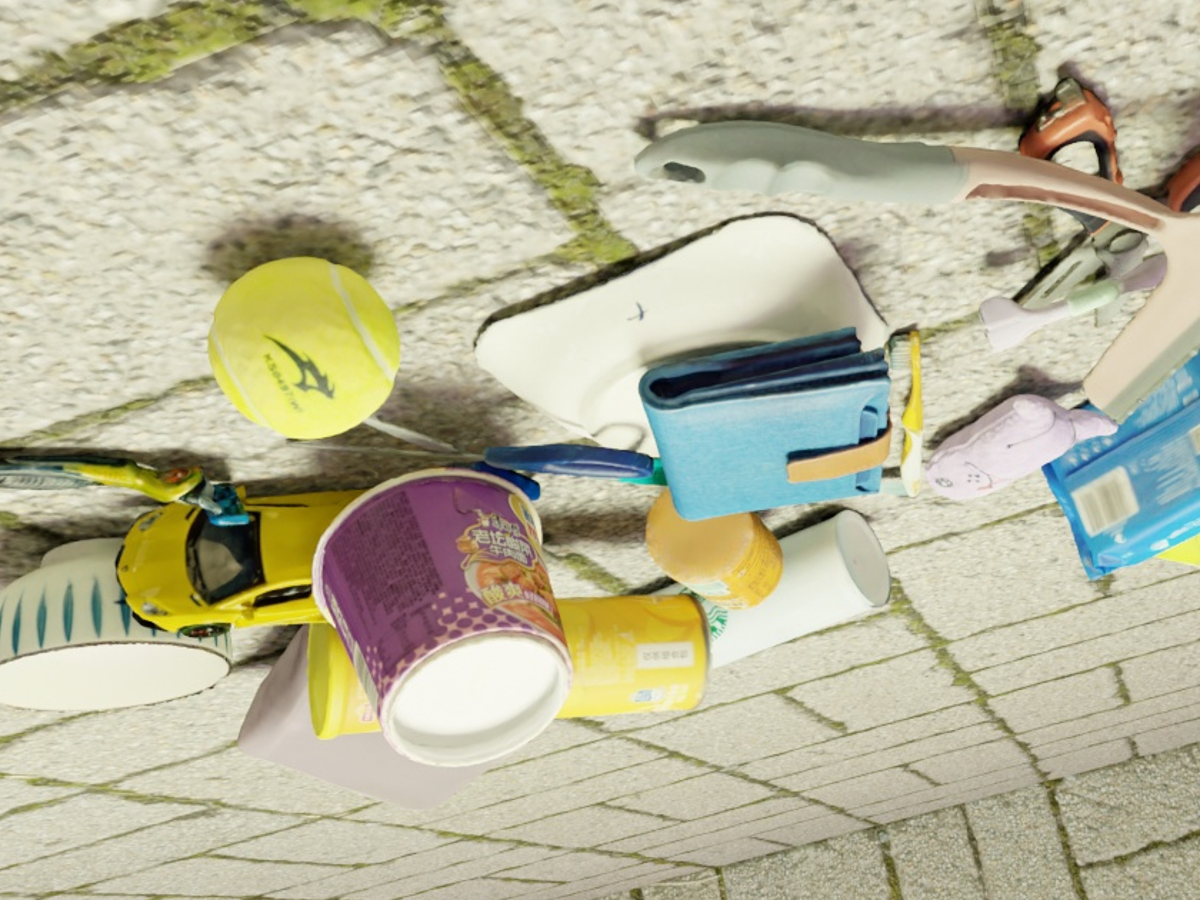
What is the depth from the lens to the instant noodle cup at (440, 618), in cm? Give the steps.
Edges: (440, 468), (440, 767)
True size parallel to the image plane ≈ 13.6 cm
Apparent size = 767 − 468 = 299 px
Focal length ≈ 1310 px
Distance = focal length × true size ÷ apparent size = 1310 × 13.6 ÷ 299 = 59.6 cm
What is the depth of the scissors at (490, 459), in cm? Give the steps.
Edges: (311, 440), (661, 485)
True size parallel to the image plane ≈ 16.6 cm
Apparent size = √((661 − 311)² + (485 − 440)²) = 353 px
Distance = focal length × true size ÷ apparent size = 1310 × 16.6 ÷ 353 = 61.6 cm
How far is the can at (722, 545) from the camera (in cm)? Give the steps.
Edges: (644, 536), (782, 573)
True size parallel to the image plane ≈ 8.2 cm
Apparent size = √((782 − 644)² + (573 − 536)²) = 143 px
Distance = focal length × true size ÷ apparent size = 1310 × 8.2 ÷ 143 = 75.1 cm
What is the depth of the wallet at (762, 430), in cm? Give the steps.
Edges: (649, 426), (890, 381)
True size parallel to the image plane ≈ 11.1 cm
Apparent size = √((890 − 649)² + (426 − 381)²) = 245 px
Distance = focal length × true size ÷ apparent size = 1310 × 11.1 ÷ 245 = 59.4 cm
